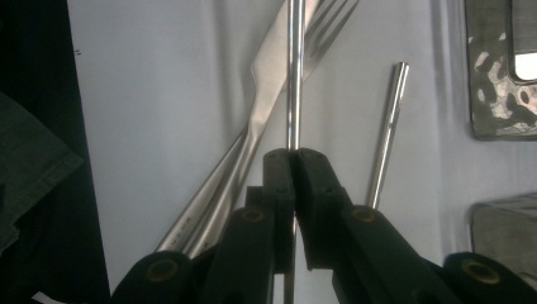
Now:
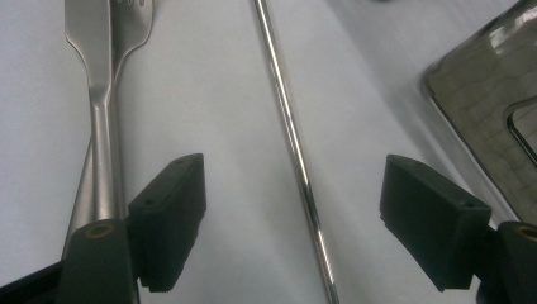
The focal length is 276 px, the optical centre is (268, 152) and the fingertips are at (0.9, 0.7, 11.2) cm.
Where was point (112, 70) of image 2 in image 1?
[276, 100]
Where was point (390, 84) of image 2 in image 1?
[448, 202]
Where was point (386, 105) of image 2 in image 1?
[438, 217]
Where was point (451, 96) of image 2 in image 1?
[485, 235]
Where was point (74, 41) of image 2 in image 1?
[255, 71]
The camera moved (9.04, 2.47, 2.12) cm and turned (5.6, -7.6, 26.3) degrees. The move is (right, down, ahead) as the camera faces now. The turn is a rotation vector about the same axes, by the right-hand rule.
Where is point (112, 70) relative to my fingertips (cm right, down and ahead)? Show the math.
In image 1: (276, 100)
Lens distortion: small
Corrected for the turn = (276, 100) rotated by (-5.6, 7.6, -26.3) degrees = (294, 120)
Shift in x = 294 - 112 = 182 px
Pixels from centre = 294 - 268 = 26 px
Depth = (focal length · move right - pixels from centre · move ahead) / shift = (276 · 9.04 - 26 · 2.12) / 182 = (2495.04 - 55.12) / 182 = 2439.92 / 182 = 13.4 cm
Right of the camera = (x - centre x) · depth / focal length = (112 - 268) · 13.4 / 276 = -7.6 cm
Down from the camera = (y - centre y) · depth / focal length = (70 - 152) · 13.4 / 276 = -4.0 cm
Offset = (right, down, depth) - fingertips = (-7.6, -4.0, 13.4) - (0.9, 0.7, 11.2) = (-8.5, -4.7, 2.2) cm
Would the fingertips close on that exact spot? no
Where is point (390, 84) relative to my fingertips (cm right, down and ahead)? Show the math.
In image 1: (448, 202)
Lens distortion: small
Corrected for the turn = (448, 202) rotated by (-5.6, 7.6, -26.3) degrees = (517, 132)
Shift in x = 517 - 390 = 127 px
Pixels from centre = 517 - 268 = 249 px
Depth = (focal length · move right - pixels from centre · move ahead) / shift = (276 · 9.04 - 249 · 2.12) / 127 = (2495.04 - 527.88) / 127 = 1967.16 / 127 = 15.5 cm
Right of the camera = (x - centre x) · depth / focal length = (390 - 268) · 15.5 / 276 = 6.9 cm
Down from the camera = (y - centre y) · depth / focal length = (84 - 152) · 15.5 / 276 = -3.8 cm
Offset = (right, down, depth) - fingertips = (6.9, -3.8, 15.5) - (0.9, 0.7, 11.2) = (6.0, -4.5, 4.3) cm
Would the fingertips close on that exact spot? no
